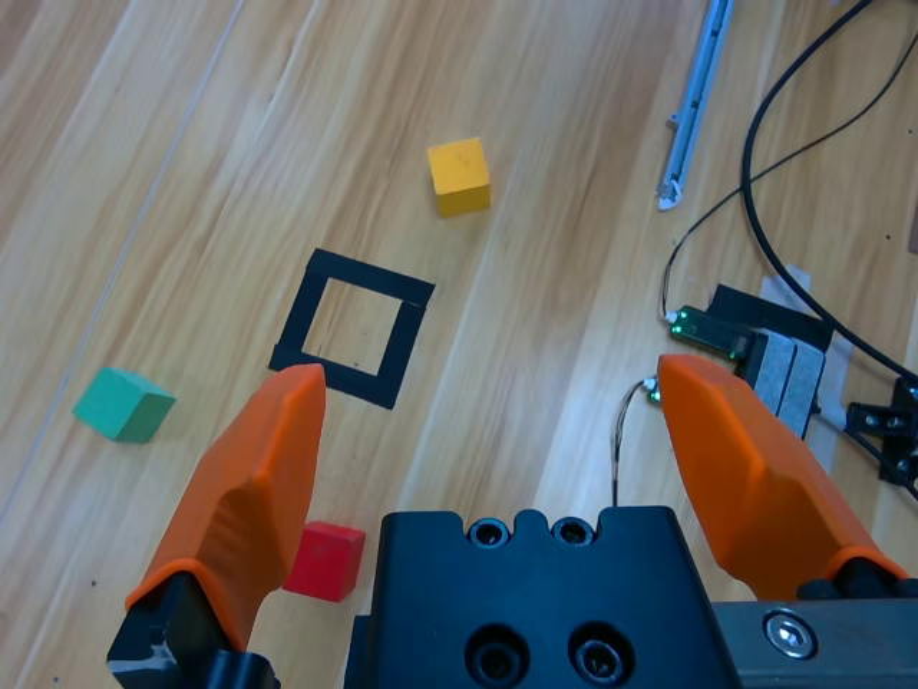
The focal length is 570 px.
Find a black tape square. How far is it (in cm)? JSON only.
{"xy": [326, 266], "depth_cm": 44.8}
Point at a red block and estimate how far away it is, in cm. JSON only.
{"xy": [330, 553], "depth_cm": 36.2}
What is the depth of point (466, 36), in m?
0.483
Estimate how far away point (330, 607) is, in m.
0.395
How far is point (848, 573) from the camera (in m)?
0.081
